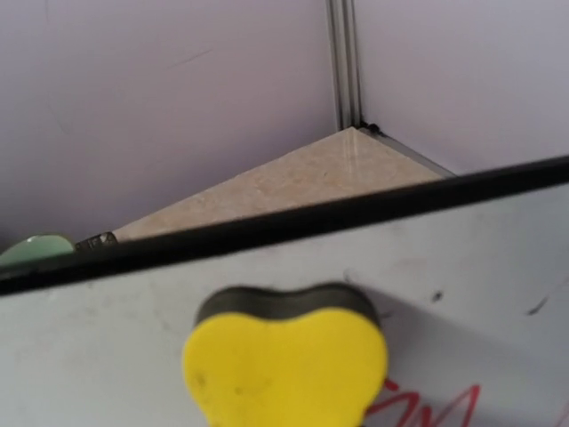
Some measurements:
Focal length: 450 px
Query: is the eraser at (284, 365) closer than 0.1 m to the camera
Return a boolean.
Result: True
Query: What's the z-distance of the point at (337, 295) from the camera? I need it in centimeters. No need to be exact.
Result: Approximately 9 cm.
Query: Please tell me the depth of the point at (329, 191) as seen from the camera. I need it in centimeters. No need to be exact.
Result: Approximately 61 cm.
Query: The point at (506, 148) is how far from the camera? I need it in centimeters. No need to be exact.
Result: Approximately 52 cm.
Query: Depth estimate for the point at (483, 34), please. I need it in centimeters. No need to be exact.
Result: Approximately 48 cm.
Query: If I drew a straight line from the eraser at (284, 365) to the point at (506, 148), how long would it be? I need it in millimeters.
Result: Approximately 538 mm.
